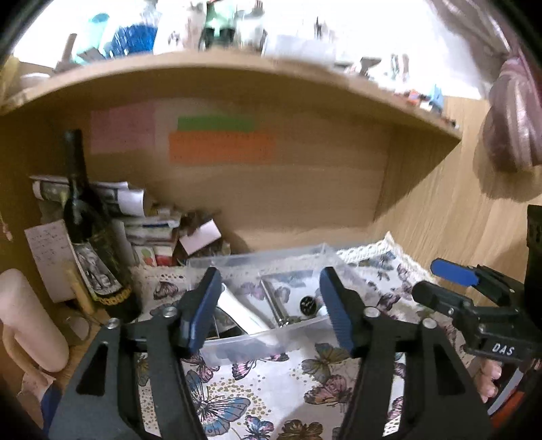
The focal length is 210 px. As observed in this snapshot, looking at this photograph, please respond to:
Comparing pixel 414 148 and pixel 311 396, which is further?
pixel 414 148

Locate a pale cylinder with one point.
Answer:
(27, 322)

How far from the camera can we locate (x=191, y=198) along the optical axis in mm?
391

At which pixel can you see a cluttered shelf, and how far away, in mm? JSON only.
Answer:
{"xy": [237, 68], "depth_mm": 144}

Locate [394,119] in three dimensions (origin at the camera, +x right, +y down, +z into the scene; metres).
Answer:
(0.240, -0.193, 0.320)

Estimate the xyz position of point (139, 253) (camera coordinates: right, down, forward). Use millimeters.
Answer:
(-211, 55, 282)

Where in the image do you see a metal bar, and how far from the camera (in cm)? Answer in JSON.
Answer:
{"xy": [274, 303], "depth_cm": 33.1}

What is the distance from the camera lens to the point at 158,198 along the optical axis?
0.37 metres

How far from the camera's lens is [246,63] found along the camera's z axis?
14.1cm

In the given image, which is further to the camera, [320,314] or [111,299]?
[320,314]

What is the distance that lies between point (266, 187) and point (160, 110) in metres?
0.26

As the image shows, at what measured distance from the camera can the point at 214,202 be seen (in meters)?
0.41

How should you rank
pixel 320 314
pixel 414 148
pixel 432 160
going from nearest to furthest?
pixel 320 314 → pixel 432 160 → pixel 414 148

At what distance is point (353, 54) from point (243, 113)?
12.71 inches

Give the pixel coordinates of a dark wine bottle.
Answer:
[91,237]

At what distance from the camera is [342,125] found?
0.41 meters

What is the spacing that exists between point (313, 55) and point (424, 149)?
1.255 feet

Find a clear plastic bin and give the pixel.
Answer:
(257, 342)

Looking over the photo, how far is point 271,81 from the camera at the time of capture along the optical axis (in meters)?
0.19

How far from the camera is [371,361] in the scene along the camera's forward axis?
0.05 metres

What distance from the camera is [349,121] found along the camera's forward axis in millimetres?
411

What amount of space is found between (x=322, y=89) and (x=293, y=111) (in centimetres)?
18.3

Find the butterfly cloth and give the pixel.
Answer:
(281, 399)
